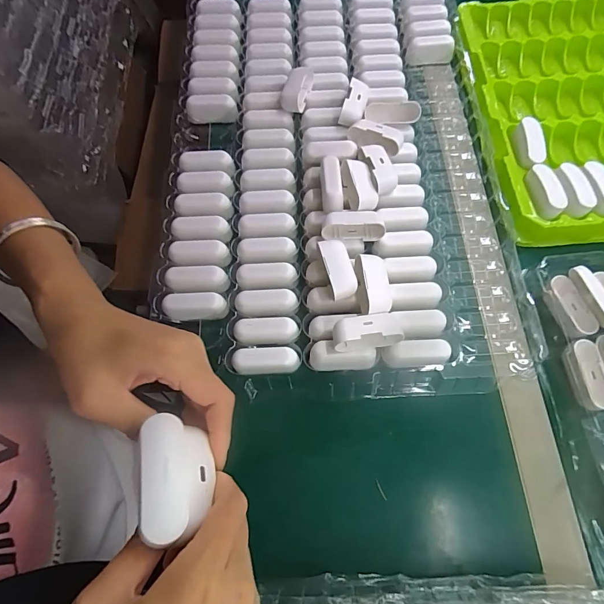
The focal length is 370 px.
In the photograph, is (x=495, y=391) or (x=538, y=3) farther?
(x=538, y=3)

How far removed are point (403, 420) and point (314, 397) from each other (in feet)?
0.294

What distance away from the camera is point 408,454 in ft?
1.118

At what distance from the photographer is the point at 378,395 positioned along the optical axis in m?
0.357

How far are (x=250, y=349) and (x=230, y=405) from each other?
0.430 ft

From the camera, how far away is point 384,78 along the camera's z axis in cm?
49.1

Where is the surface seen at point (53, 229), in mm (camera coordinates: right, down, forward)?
(-187, -54, 297)

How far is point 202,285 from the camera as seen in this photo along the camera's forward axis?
1.293 ft

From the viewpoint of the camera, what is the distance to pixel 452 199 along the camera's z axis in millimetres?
442

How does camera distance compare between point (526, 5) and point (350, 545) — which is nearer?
point (350, 545)

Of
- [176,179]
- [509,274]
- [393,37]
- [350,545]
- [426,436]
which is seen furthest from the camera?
[393,37]

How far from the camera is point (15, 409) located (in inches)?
9.51

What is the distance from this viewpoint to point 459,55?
0.513 metres

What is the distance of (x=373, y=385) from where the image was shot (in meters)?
0.357

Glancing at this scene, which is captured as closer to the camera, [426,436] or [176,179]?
[426,436]

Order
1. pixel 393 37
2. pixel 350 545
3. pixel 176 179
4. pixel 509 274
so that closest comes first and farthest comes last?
pixel 350 545, pixel 509 274, pixel 176 179, pixel 393 37

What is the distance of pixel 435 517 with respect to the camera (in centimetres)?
31.5

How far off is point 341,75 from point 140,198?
565 millimetres

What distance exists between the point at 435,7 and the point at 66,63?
2.389 feet

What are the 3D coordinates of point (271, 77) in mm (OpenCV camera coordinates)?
(-38, -290, 504)

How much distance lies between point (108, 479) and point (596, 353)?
0.473 metres

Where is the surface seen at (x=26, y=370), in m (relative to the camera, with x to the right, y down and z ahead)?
(-0.184, 0.047, 0.258)

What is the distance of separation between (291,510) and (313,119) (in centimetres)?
43.7
